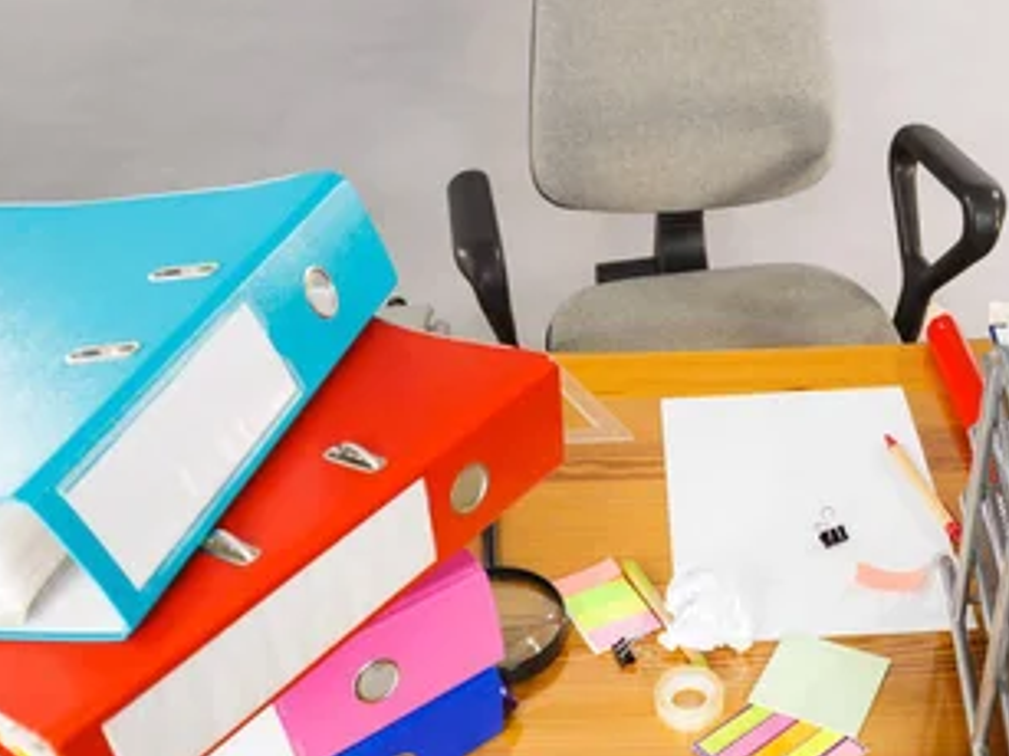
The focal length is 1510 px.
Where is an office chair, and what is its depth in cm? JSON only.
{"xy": [698, 96], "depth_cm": 179.4}
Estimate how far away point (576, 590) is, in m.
1.09
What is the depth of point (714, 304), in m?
1.80
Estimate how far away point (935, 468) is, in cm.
119.7
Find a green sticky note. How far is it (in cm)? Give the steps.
Pixel: (823, 685)
Endpoints: (757, 682), (879, 688)
Apparent size = sqrt((879 - 757)**2 + (688 - 682)**2) = 122 px
True size ~ 8.2 cm
Distance from the camera = focal length * true size / apparent size = 1510 * 8.2 / 122 = 101.5 cm
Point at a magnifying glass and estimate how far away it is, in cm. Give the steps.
Pixel: (524, 616)
Endpoints: (494, 527), (543, 668)
Apparent size = sqrt((543 - 494)**2 + (668 - 527)**2) = 149 px
True size ~ 10.5 cm
Distance from the camera = focal length * true size / apparent size = 1510 * 10.5 / 149 = 106.4 cm
